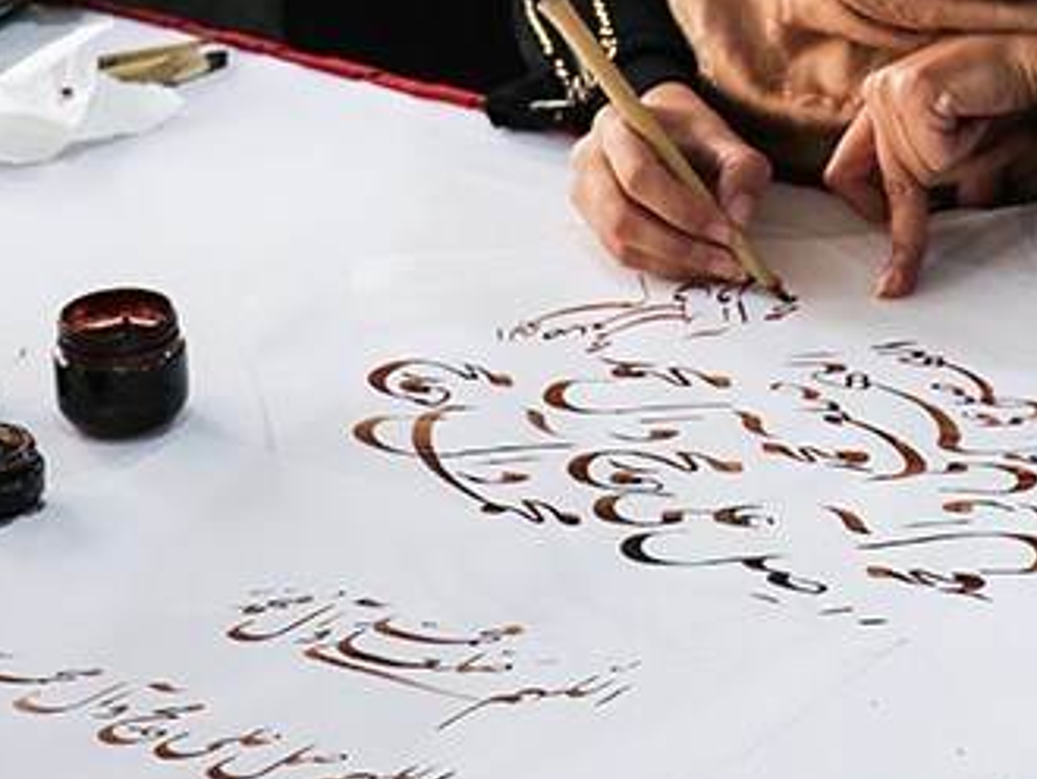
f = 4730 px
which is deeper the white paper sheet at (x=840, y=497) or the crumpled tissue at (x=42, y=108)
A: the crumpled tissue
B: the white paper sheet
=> A
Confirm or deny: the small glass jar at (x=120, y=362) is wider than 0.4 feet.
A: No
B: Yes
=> A
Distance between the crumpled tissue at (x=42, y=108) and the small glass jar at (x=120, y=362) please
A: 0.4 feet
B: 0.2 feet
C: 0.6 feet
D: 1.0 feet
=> D
